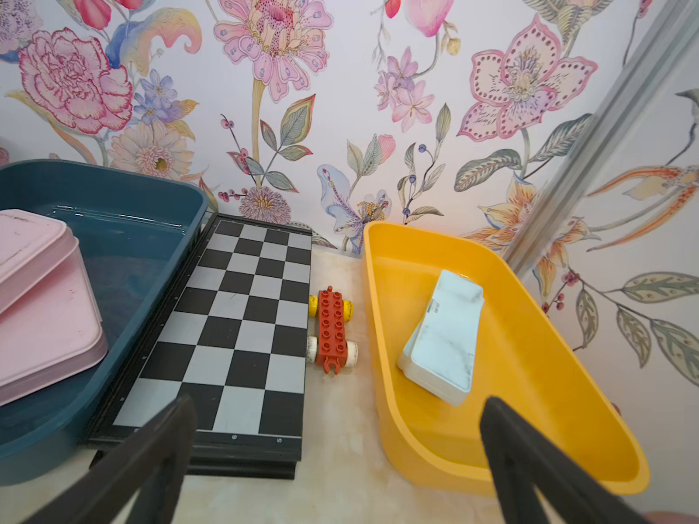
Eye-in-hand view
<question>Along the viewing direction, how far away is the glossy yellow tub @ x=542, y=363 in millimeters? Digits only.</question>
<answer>392</answer>
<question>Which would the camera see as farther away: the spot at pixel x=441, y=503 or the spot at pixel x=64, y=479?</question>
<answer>spot at pixel x=441, y=503</answer>
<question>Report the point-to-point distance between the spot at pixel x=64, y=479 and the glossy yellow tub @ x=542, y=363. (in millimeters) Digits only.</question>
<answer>493</answer>
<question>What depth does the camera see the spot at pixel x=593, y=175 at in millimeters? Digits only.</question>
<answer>465</answer>
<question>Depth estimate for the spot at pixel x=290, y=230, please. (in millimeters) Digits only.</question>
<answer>469</answer>
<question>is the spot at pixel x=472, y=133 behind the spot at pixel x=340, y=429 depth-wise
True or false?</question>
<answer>true</answer>
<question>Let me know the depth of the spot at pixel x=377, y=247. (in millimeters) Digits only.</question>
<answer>508</answer>
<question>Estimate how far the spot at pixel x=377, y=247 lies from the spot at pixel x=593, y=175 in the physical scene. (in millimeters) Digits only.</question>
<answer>349</answer>
